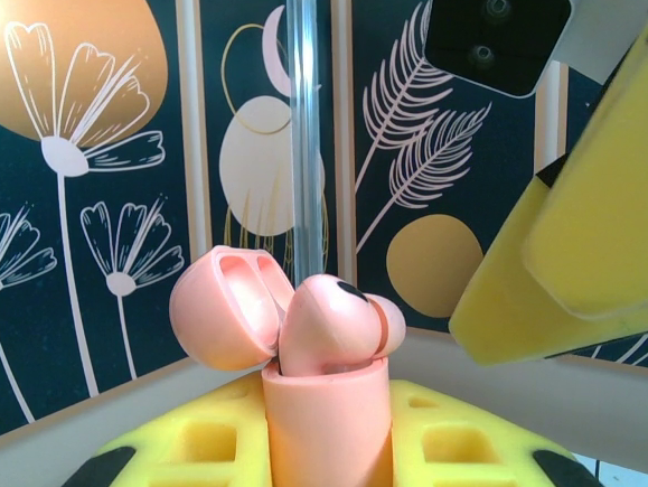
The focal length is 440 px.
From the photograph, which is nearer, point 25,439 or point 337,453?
point 337,453

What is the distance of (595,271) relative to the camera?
0.063m

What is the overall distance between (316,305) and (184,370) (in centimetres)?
66.7

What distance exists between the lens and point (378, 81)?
771 mm

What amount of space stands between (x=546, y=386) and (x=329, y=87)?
0.631m

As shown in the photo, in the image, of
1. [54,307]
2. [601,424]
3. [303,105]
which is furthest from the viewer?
[303,105]

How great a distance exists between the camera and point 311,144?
850mm

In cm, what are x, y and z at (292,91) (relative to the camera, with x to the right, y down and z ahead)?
(-6.0, -29.1, 84.1)

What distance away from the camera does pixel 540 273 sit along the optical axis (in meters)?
0.068

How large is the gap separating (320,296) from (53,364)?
0.565 meters

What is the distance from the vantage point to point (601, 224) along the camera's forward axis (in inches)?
2.43

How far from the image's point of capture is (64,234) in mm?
518

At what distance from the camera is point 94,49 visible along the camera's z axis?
0.533m

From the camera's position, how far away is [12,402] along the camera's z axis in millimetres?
484

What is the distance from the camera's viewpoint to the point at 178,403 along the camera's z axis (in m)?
0.668

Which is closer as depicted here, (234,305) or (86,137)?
(234,305)

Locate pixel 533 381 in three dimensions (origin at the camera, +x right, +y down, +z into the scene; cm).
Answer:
(32.8, 21.6, 68.9)

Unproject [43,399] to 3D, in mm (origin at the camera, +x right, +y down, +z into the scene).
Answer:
(-323, 179, 509)

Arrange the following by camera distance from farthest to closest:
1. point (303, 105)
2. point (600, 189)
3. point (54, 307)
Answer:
point (303, 105)
point (54, 307)
point (600, 189)

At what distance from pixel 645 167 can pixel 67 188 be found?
57.7 cm

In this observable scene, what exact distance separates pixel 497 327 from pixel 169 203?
58.5cm

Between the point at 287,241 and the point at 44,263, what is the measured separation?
1.430ft

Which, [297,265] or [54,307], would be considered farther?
[297,265]
